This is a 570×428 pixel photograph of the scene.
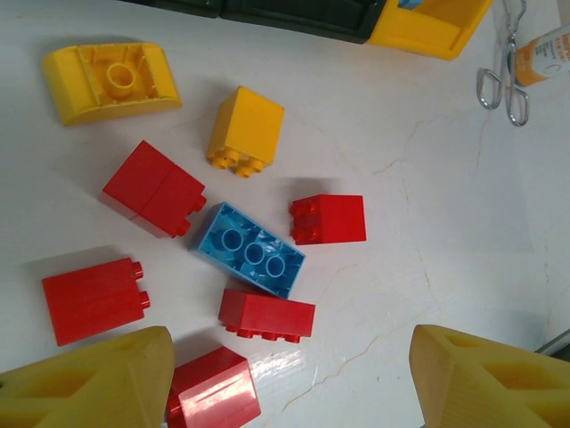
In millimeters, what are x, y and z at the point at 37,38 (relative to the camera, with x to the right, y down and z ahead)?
(-127, -89, 178)

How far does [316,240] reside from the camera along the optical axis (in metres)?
0.225

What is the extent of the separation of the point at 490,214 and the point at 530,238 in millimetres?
92

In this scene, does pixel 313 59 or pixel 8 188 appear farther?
pixel 313 59

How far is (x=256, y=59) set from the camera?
0.246 m

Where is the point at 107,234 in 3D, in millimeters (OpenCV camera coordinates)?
(-94, 11, 185)

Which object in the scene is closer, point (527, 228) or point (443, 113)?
point (443, 113)

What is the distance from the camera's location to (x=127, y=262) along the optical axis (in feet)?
0.573

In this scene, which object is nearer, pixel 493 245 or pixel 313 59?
pixel 313 59

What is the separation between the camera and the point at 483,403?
0.061m

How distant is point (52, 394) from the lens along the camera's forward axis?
66 millimetres

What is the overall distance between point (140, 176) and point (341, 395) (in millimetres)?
205

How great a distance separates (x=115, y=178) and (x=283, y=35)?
173 millimetres

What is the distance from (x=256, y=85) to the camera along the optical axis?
244 mm

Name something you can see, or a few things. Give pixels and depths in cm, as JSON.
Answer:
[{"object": "light-blue brick", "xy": [251, 251], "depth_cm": 21.1}]

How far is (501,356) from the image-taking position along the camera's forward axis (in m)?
0.071

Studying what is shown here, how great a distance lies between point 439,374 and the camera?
77mm

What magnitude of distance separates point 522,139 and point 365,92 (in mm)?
277
